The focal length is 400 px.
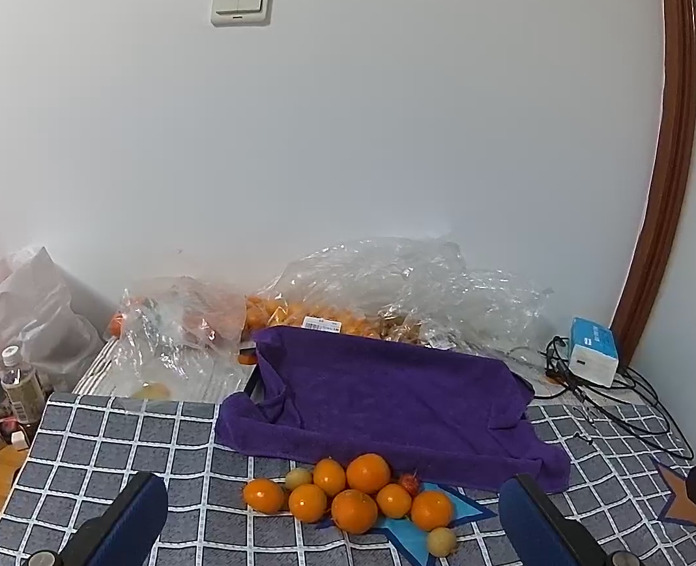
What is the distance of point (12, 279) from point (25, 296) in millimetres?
36

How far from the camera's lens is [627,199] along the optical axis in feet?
2.10

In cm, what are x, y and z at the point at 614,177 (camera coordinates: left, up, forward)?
(-50.1, 22.7, 62.6)

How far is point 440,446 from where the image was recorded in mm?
403

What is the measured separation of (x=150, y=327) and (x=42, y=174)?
40.2 centimetres

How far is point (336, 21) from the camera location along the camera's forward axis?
51.8 centimetres

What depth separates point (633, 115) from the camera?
0.58 m

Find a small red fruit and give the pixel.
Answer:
[410,482]

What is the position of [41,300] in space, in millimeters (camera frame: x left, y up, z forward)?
(466, -2, 485)

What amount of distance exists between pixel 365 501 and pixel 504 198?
0.53 m

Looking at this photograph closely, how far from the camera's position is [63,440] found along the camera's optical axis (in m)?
0.32

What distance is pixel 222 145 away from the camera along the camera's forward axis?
576 millimetres

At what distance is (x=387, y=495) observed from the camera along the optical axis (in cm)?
31.4

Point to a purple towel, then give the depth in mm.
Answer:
(391,404), 462 mm

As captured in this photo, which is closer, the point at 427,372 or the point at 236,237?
the point at 427,372

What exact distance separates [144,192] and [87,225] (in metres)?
0.13

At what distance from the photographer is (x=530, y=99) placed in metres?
0.58

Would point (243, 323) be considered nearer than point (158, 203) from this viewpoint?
Yes
